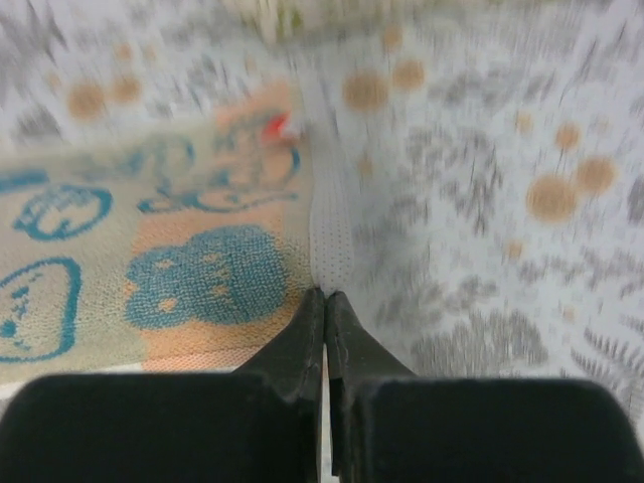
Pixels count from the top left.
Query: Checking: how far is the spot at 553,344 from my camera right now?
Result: 346 mm
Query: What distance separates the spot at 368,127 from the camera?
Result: 382 mm
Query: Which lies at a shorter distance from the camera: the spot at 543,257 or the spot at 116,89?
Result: the spot at 543,257
